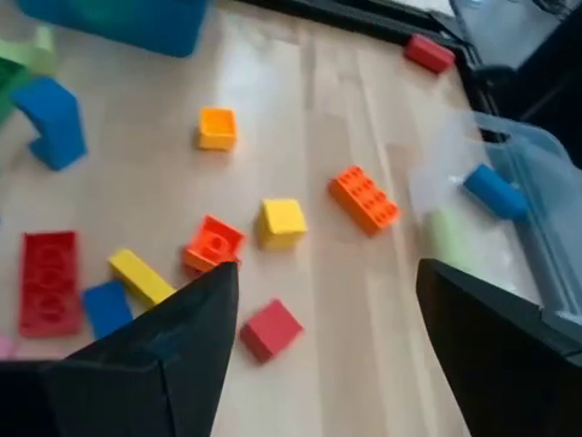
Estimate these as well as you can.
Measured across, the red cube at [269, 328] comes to 41 millimeters.
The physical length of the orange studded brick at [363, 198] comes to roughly 67 millimeters.
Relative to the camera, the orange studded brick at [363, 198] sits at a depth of 363 millimeters.
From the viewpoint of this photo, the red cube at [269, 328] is 265 millimeters away.
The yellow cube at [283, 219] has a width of 41 millimeters.
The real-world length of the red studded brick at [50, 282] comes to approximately 67 millimeters.
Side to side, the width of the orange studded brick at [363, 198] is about 38 millimeters.
